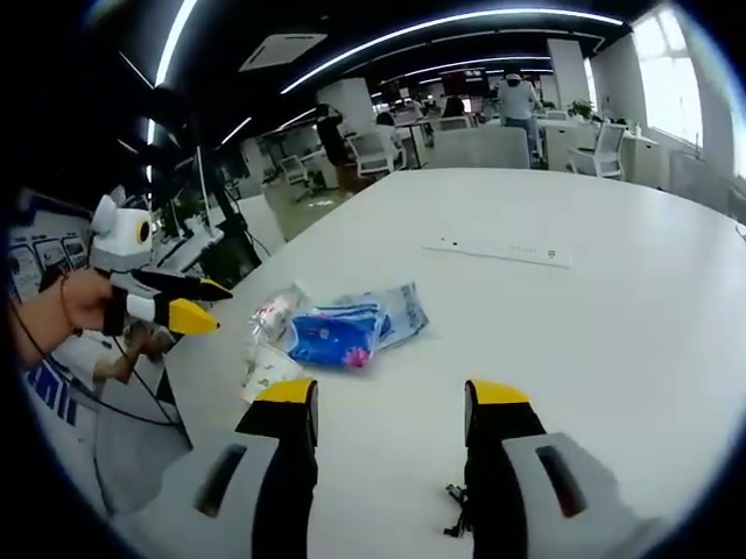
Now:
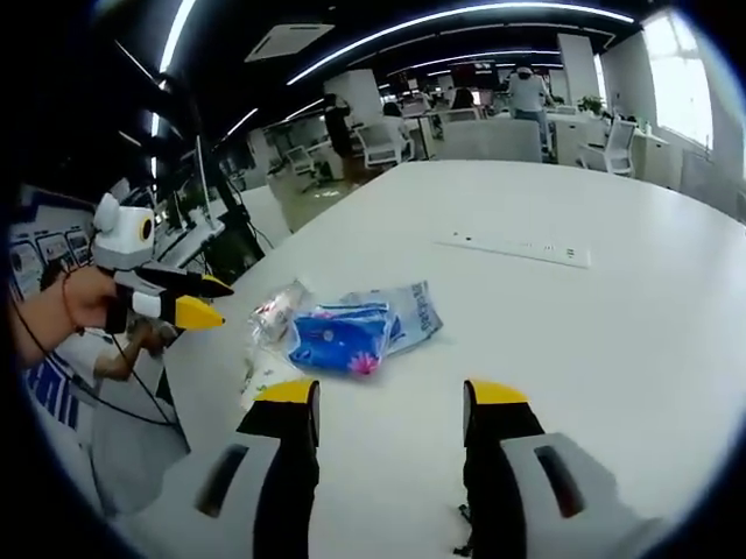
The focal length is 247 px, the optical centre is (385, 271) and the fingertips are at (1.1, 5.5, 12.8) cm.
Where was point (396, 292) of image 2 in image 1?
[387, 294]
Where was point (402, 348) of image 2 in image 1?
[391, 343]
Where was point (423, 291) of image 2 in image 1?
[411, 292]
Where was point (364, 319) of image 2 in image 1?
[357, 317]
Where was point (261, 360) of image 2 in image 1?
[262, 356]
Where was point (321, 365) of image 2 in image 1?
[318, 360]
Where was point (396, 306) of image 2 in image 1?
[387, 306]
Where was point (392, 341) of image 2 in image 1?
[383, 337]
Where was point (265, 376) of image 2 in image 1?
[266, 370]
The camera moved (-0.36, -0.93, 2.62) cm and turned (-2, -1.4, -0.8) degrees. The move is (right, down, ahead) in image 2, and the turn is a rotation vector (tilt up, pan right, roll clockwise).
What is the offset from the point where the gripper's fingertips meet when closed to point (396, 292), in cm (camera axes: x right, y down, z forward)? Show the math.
Match in image 1: (387, 294)
Lens distortion: small
Without the rotation = (387, 294) rotated by (2, 1.4, 0.8) degrees = (393, 285)
Shift in y = 285 - 292 = -7 px, too small to triangulate
Depth: about 37.3 cm
Right of the camera = (x - centre x) * depth / focal length = (396 - 385) * 37.3 / 247 = 1.7 cm
Down from the camera = (y - centre y) * depth / focal length = (292 - 271) * 37.3 / 247 = 3.2 cm
From the fingertips = (right, down, depth) - fingertips = (1.7, 3.2, 37.3) - (1.1, 5.5, 12.8) = (0.6, -2.3, 24.5) cm
Between the fingers? no
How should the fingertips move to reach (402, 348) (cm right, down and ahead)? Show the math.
Match in image 1: (391, 343)
Lens distortion: small
Without the rotation = (391, 343) rotated by (2, 1.4, 0.8) degrees = (396, 334)
Shift in y = 334 - 348 = -14 px
Pixels from centre = 334 - 271 = 63 px
Depth = (focal length * move down - pixels from centre * move ahead) / shift = (247 * (-0.93) - 63 * 2.62) / (-14) = (-229.71 - 165.06) / (-14) = -394.77 / (-14) = 28.2 cm
Right of the camera: about 1.9 cm
Down from the camera: about 9.2 cm
From the fingertips = (right, down, depth) - fingertips = (1.9, 9.2, 28.2) - (1.1, 5.5, 12.8) = (0.8, 3.7, 15.4) cm
Between the fingers? no
